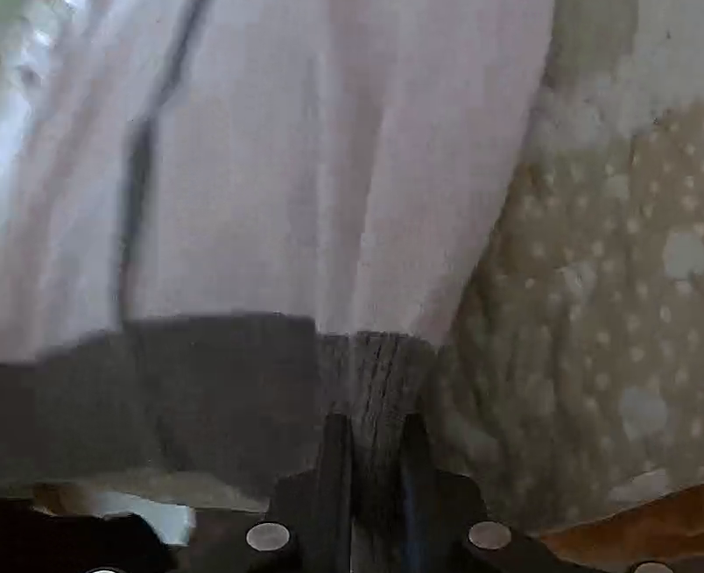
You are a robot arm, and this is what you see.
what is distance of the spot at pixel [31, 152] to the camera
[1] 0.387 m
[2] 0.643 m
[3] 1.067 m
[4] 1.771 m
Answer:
1
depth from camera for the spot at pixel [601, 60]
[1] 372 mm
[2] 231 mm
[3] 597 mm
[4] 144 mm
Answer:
4
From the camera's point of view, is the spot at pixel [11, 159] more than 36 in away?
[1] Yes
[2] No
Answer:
2
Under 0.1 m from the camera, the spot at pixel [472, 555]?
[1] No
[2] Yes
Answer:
2
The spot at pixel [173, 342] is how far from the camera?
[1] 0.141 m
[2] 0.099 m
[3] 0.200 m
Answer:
3
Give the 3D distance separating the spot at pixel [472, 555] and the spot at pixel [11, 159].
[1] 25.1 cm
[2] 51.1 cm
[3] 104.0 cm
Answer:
2
